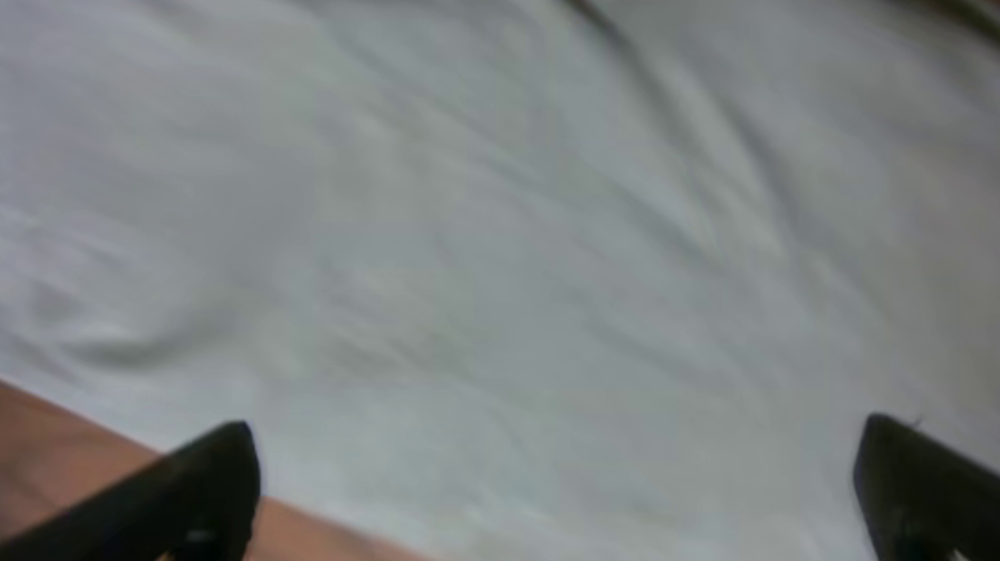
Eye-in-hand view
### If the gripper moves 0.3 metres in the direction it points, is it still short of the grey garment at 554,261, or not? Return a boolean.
False

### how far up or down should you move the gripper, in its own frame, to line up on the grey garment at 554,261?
Down 0.032 metres

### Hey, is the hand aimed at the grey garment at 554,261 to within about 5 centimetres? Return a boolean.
True

